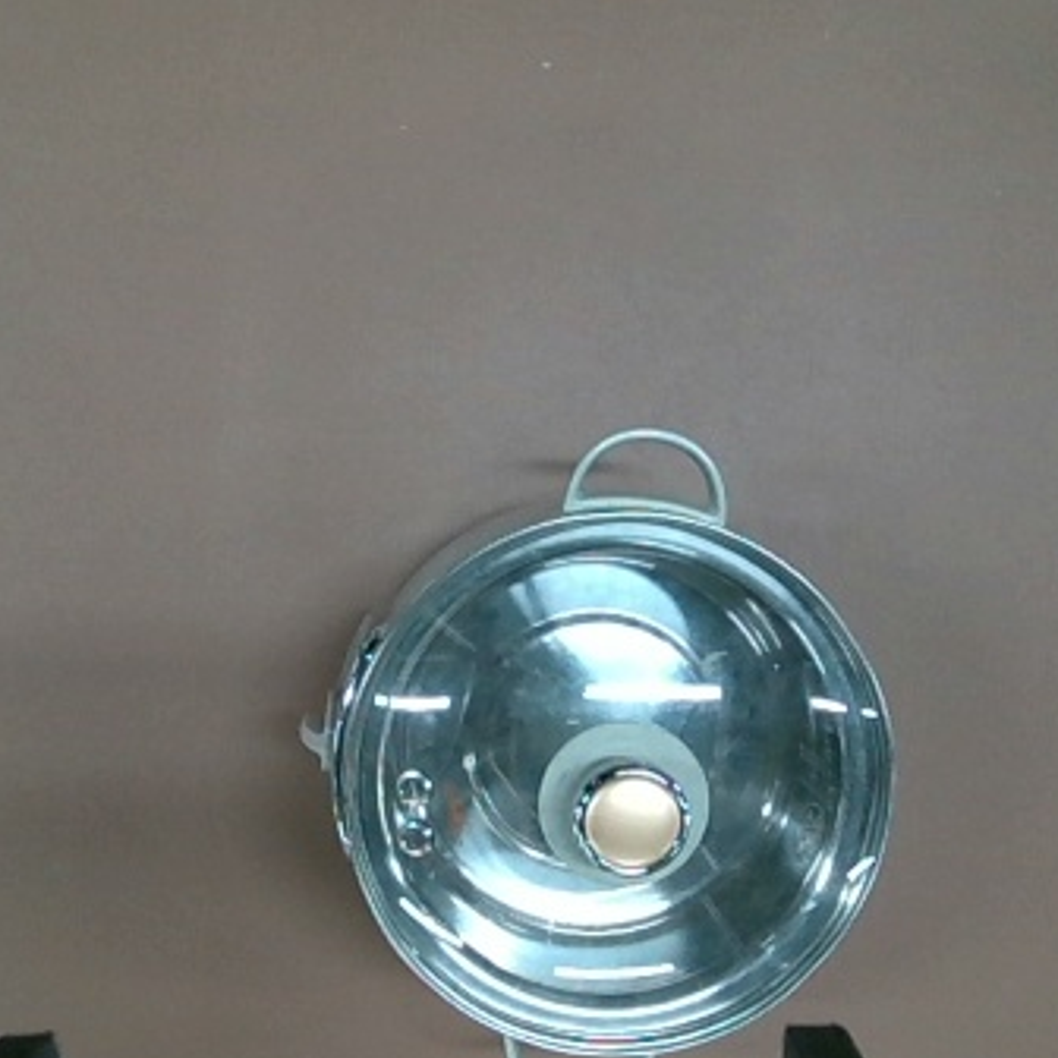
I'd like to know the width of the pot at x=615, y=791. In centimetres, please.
Approximately 23.6 centimetres.
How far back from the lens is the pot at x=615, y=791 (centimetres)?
I'd say 47.8 centimetres.
